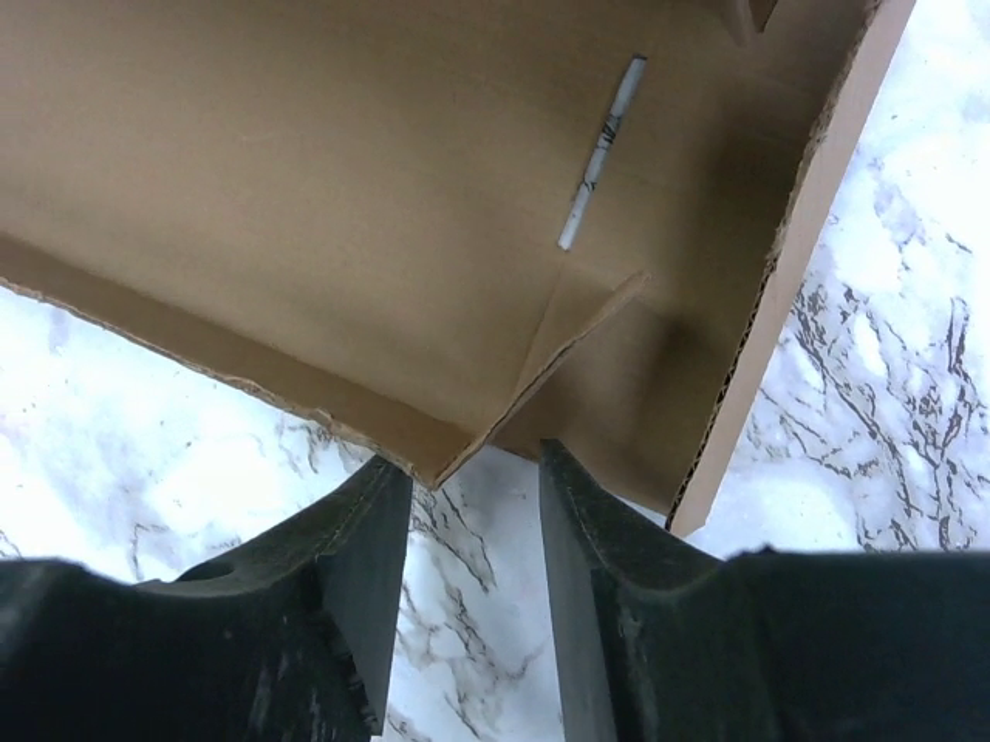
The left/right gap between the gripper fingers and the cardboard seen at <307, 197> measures 2.0 inches left.
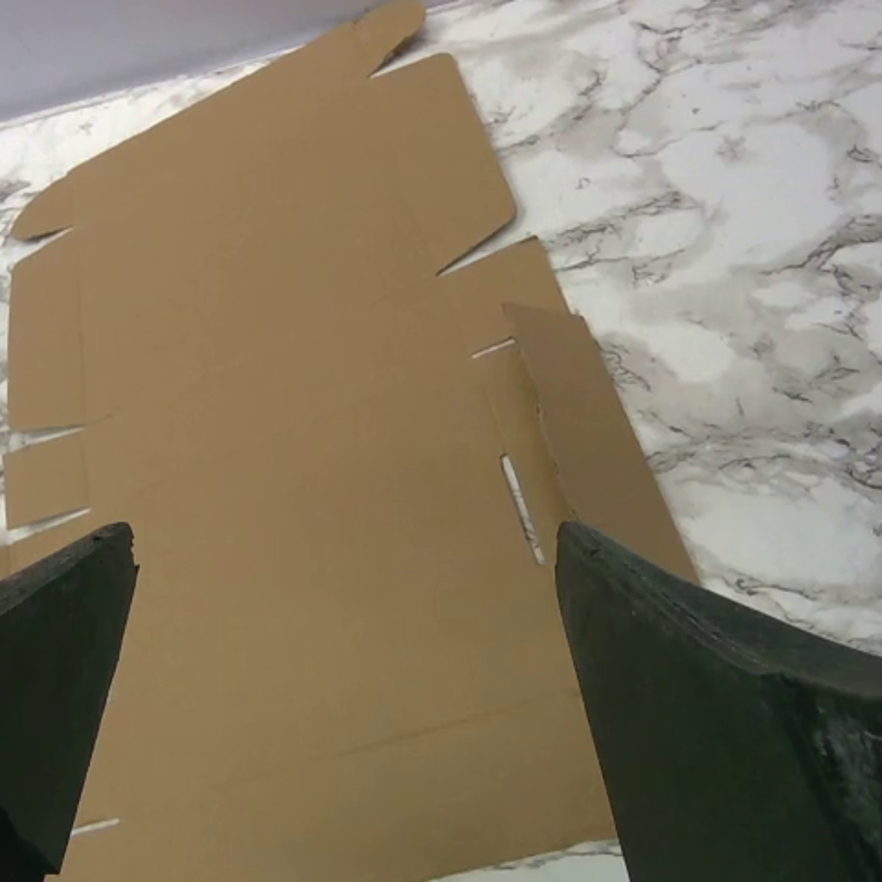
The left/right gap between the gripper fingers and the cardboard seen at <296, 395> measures 1.4 inches left.
